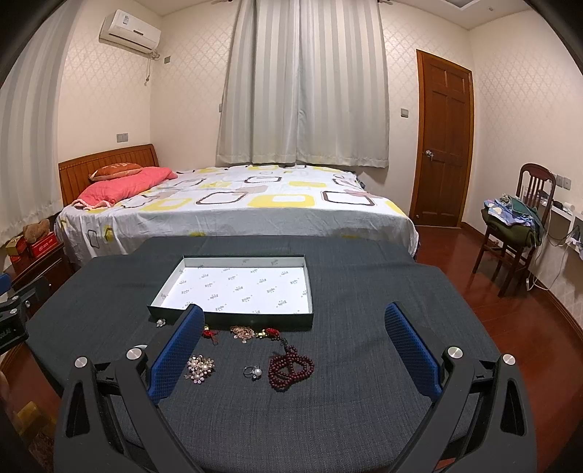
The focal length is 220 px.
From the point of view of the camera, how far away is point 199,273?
0.533 m

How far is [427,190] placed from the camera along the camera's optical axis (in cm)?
213.9

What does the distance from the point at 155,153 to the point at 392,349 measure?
8.925ft

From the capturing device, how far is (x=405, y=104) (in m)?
1.756

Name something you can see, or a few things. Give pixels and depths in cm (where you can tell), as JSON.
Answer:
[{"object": "table", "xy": [364, 291], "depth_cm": 47.6}, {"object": "wooden door", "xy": [445, 146], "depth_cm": 189.4}, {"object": "pearl ring", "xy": [252, 372]}, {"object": "pearl brooch", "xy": [199, 366], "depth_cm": 28.6}]

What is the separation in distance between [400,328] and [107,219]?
4.101 ft

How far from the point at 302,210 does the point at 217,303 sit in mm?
464

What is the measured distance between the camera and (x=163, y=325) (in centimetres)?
36.5

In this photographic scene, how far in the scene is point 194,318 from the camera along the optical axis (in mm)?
98

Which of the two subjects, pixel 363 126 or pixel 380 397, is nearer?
pixel 380 397

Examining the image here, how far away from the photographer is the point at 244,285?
49.5 centimetres

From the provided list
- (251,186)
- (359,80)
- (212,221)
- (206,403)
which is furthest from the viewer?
(359,80)

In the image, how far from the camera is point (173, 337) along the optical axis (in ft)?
0.257

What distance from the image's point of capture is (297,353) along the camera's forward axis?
0.332 metres

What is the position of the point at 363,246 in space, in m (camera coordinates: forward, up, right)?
(0.709, -0.007, 0.225)

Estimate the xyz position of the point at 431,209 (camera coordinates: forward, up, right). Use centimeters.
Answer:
(223.4, 41.0, 159.8)

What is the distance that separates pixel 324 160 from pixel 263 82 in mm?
967
